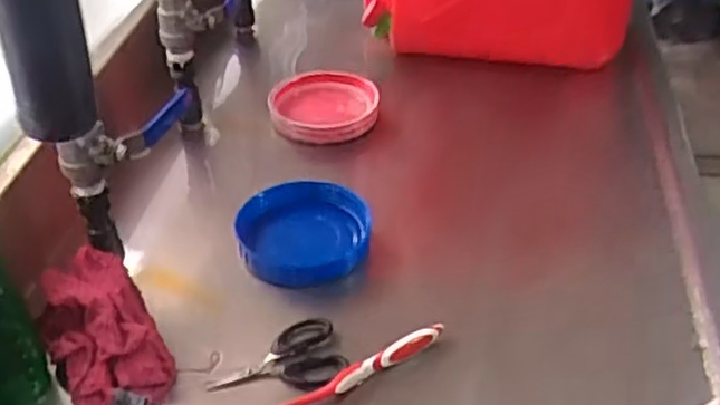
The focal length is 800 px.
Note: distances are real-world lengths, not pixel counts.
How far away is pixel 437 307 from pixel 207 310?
193 mm

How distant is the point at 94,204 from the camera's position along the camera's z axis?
656 mm

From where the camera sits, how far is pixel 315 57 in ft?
3.357

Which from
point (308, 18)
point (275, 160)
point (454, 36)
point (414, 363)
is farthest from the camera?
point (308, 18)

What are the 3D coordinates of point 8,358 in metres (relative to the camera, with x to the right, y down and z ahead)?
(-0.255, 0.113, 0.564)

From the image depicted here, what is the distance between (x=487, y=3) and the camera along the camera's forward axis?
37.41 inches

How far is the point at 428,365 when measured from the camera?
0.627 metres

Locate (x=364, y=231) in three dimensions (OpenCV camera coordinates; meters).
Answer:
(0.004, 0.026, 0.708)

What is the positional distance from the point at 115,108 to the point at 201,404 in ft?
1.379

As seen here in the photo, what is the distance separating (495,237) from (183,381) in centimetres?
31.3

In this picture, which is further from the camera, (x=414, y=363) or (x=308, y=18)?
(x=308, y=18)

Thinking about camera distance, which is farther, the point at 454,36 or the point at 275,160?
the point at 454,36

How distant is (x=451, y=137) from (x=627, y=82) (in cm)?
22.2

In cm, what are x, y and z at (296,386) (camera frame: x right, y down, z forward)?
(-4.8, 13.9, 60.2)

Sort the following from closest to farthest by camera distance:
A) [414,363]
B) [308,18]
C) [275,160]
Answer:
1. [414,363]
2. [275,160]
3. [308,18]

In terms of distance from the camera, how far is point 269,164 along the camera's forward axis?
0.889m

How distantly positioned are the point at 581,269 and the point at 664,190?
14.4 centimetres

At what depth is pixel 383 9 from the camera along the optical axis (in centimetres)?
103.0

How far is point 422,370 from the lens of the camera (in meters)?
0.621

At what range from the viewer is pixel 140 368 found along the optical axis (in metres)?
0.593

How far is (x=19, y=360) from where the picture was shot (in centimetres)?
57.4

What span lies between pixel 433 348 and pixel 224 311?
0.582ft
